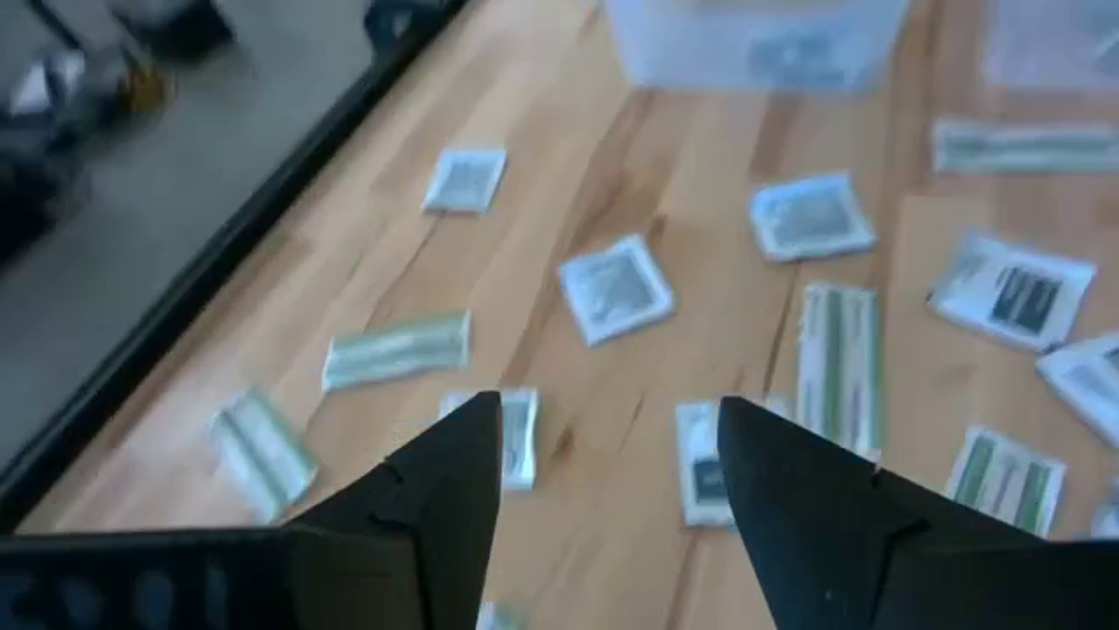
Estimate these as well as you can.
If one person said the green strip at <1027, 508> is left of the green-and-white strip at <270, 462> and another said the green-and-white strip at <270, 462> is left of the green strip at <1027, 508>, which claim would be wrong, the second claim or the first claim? The first claim.
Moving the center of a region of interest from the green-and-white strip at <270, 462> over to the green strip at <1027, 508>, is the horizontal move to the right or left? Right.
